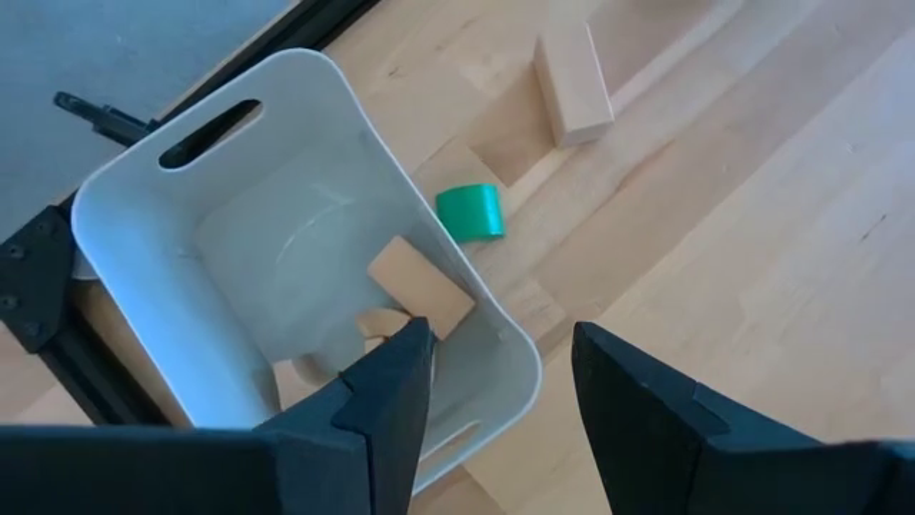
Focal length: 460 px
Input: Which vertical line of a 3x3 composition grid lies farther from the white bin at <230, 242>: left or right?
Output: right
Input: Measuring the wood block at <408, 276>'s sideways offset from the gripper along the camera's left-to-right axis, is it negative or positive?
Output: negative
